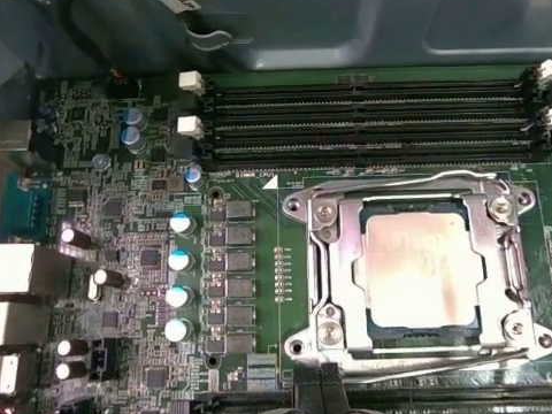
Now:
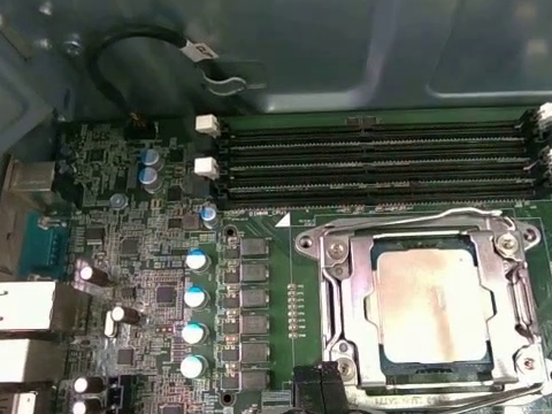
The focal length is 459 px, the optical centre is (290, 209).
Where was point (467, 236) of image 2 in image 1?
[460, 199]
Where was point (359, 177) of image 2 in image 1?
[349, 138]
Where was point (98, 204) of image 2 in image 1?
[80, 165]
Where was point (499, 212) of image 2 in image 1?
[494, 175]
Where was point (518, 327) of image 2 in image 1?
[508, 292]
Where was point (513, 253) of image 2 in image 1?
[506, 217]
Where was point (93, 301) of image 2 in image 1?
[76, 264]
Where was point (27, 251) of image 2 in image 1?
[6, 213]
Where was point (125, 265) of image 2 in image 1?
[109, 227]
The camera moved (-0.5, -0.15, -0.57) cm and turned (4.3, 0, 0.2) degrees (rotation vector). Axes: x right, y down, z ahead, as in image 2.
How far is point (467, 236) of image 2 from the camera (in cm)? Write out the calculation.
Same point in image 1: (460, 199)
Lens distortion: small
Corrected for the turn = (460, 199) rotated by (-4.3, 0, -0.2) degrees = (460, 233)
Parallax in x = 460 - 467 = -7 px, too small to triangulate
Depth ≈ 18.6 cm
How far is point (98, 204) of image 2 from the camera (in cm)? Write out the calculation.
Same point in image 1: (80, 165)
Lens distortion: small
Corrected for the turn = (80, 165) rotated by (-4.3, 0, -0.2) degrees = (81, 200)
Parallax in x = 81 - 98 = -17 px
Pixels from centre = 81 - 290 = -209 px
Depth = (focal length * move right - pixels from centre * move ahead) / parallax = (459 * (-0.5) - (-209) * (-0.57)) / (-17) = (-229.5 - 119.13) / (-17) = -348.63 / (-17) = 20.5 cm
